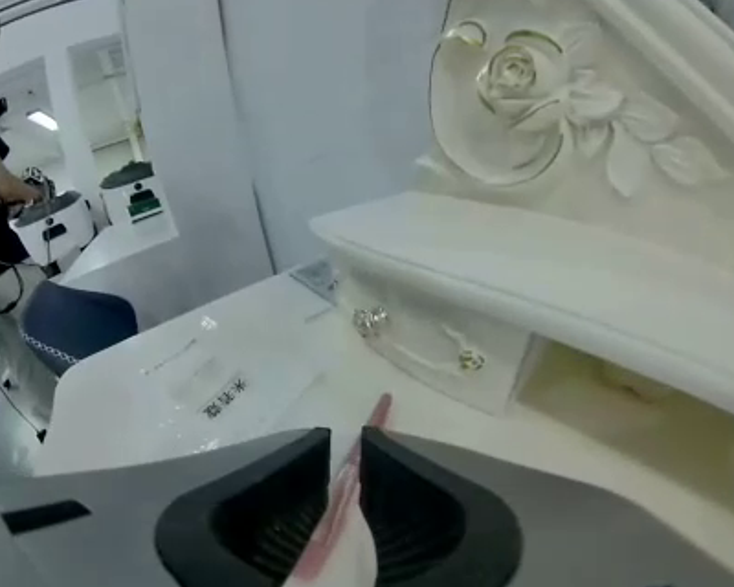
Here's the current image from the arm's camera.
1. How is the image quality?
Brightly lit but somewhat soft and blurry
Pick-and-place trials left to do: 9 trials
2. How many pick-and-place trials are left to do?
9 trials
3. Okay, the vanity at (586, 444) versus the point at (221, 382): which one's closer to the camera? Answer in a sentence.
That's the vanity.
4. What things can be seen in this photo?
A white dressing table with carved flowers and a small drawer, a clear plastic bag with a printed label, a thin pinkish-red item between dark gripper jaws, a dark blue chair, and part of a person.
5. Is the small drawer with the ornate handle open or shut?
Shut
